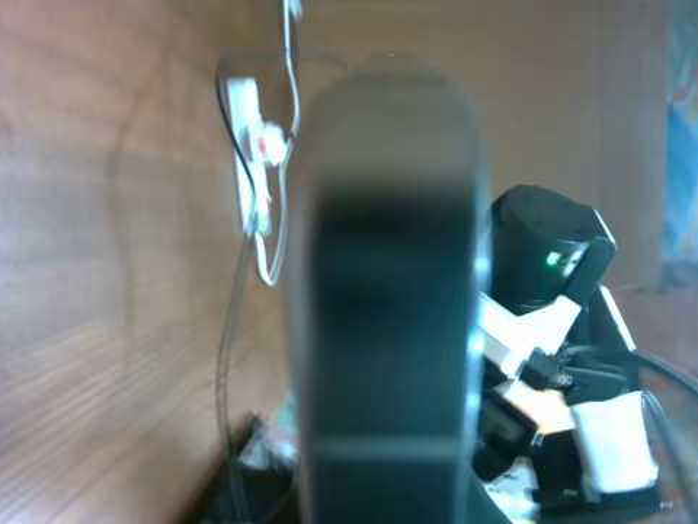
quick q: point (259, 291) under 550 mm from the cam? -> nope
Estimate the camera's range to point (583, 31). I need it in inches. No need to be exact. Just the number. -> 37
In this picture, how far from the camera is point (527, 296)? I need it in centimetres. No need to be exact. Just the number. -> 26
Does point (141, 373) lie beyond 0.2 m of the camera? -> yep
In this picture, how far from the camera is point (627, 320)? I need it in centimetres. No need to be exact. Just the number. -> 248
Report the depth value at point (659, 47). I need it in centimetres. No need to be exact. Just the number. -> 93
